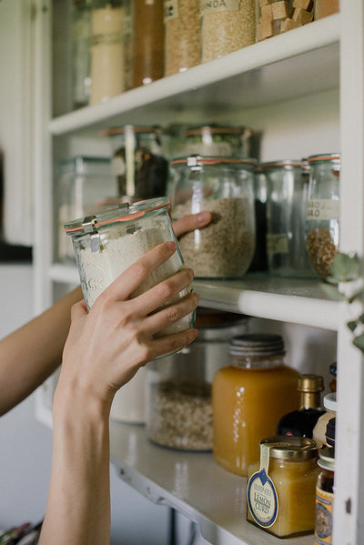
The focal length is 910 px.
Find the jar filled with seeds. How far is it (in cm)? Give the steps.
Pixel: (189, 383)
Opposite edges: (162, 445), (220, 312)
Apparent size = √((220 − 162)² + (445 − 312)²) = 145 px
True size ≈ 18.7 cm
Depth = focal length × true size / apparent size = 910 × 18.7 / 145 = 117.4 cm
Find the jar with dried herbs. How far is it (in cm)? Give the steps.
Pixel: (323, 212)
Opposite edges: (321, 277), (325, 154)
Apparent size = √((325 − 321)² + (277 − 154)²) = 123 px
True size ≈ 13.3 cm
Depth = focal length × true size / apparent size = 910 × 13.3 / 123 = 98.4 cm
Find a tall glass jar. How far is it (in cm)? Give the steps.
Pixel: (125, 249)
Opposite edges: (66, 224), (190, 287)
Apparent size = √((190 − 66)² + (287 − 224)²) = 139 px
True size ≈ 13.6 cm
Depth = focal length × true size / apparent size = 910 × 13.6 / 139 = 89.0 cm
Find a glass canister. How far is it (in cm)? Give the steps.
Pixel: (250, 399)
Opposite edges: (230, 470), (270, 336)
Apparent size = √((270 − 230)² + (470 − 336)²) = 140 px
True size ≈ 16.2 cm
Depth = focal length × true size / apparent size = 910 × 16.2 / 140 = 105.3 cm
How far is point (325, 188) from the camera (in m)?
0.988
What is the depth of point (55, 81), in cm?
134.7
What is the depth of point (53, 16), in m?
1.354
